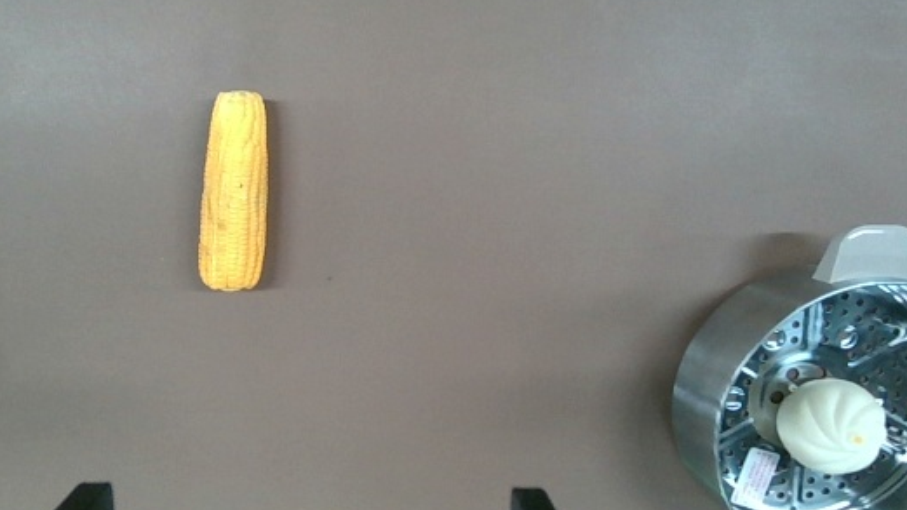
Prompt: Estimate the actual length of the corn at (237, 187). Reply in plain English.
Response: My estimate is 15.2 centimetres.

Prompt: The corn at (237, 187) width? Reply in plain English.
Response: Probably around 4.7 centimetres.

